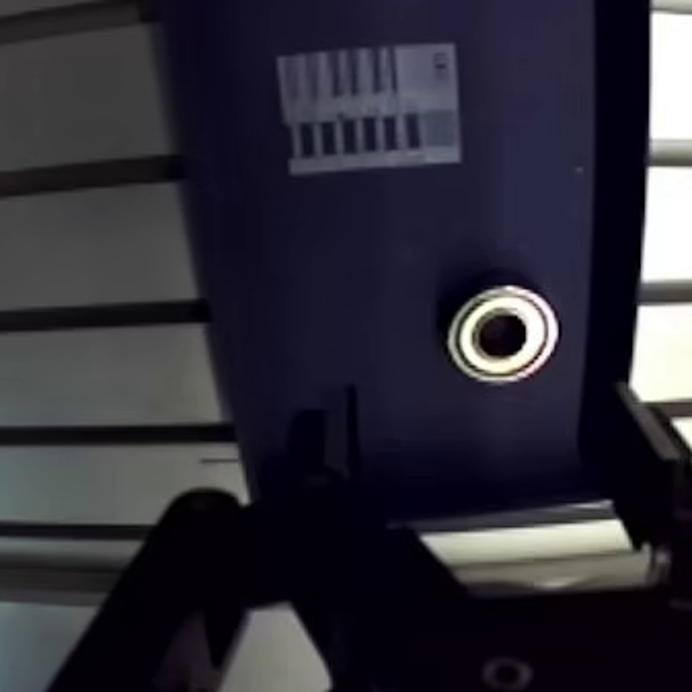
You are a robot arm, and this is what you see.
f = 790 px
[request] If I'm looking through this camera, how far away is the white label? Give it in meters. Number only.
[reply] 0.219
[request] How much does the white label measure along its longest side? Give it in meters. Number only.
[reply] 0.051
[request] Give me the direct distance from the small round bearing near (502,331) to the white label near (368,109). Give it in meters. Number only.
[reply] 0.084
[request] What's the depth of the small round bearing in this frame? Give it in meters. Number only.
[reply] 0.252
